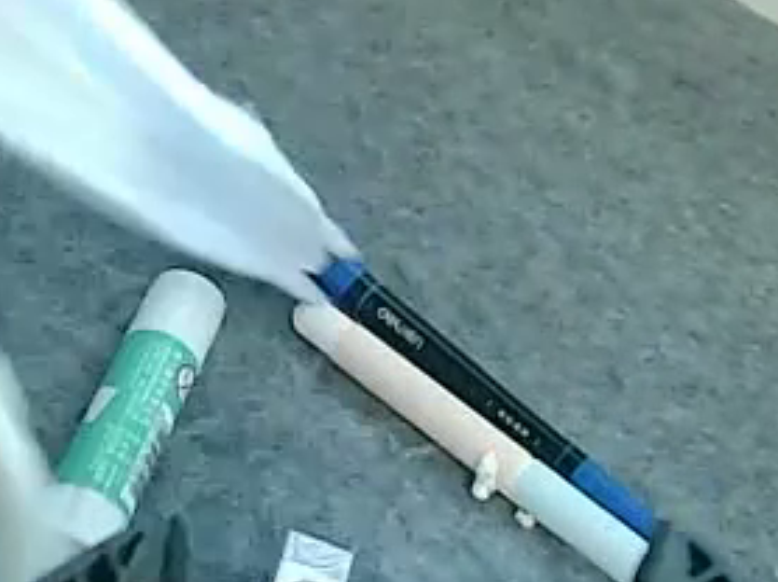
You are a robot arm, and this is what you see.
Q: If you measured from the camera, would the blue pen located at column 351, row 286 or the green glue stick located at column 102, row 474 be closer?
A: green glue stick
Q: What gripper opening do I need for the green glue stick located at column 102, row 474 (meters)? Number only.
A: 0.019
